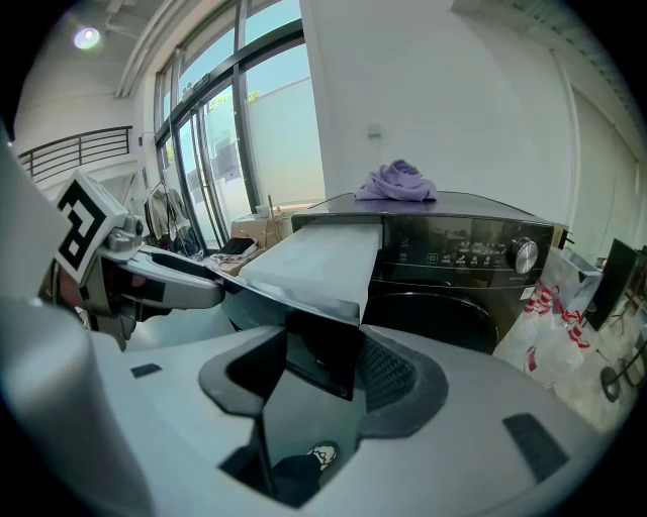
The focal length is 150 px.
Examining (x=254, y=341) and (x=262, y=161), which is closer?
(x=254, y=341)

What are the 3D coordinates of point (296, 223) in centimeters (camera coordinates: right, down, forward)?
(-6.2, -6.8, 34.3)

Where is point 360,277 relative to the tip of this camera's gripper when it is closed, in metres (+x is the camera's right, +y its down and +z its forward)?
(0.042, -0.030, 0.036)

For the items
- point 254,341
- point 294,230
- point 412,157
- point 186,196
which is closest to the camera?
point 254,341

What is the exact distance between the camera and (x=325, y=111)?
78.8cm

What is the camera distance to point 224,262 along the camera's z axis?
3.317 ft

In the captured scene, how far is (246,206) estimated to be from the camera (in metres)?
1.71

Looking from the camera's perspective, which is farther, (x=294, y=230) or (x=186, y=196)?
(x=186, y=196)

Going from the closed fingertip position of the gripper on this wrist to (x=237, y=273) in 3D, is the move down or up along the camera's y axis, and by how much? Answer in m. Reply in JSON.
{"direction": "down", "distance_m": 0.082}

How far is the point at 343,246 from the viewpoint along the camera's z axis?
19.1cm

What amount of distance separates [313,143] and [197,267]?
1372mm

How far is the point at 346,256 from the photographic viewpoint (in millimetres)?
170

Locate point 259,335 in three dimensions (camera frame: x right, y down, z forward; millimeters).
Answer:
(-34, 44, 71)

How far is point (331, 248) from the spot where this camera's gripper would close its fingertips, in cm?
10.4

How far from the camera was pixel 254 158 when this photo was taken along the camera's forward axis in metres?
1.40

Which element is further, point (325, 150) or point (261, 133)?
point (261, 133)

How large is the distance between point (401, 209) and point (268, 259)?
0.24 m

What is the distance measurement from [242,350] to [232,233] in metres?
1.52

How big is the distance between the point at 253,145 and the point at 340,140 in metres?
1.06

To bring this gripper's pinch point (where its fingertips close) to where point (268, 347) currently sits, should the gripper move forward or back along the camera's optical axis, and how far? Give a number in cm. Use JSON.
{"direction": "back", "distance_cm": 3.8}

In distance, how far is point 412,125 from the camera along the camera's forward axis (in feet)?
2.26

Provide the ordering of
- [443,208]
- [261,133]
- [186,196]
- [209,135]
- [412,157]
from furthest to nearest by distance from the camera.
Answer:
[186,196] → [209,135] → [261,133] → [412,157] → [443,208]

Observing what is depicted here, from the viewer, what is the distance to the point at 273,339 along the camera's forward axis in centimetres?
7.3

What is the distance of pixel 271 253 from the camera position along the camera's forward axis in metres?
0.20

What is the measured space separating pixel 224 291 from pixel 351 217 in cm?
24.1

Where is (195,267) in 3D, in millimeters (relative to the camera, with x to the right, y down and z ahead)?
(-174, 19, 171)

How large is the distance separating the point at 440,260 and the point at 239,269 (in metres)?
1.06
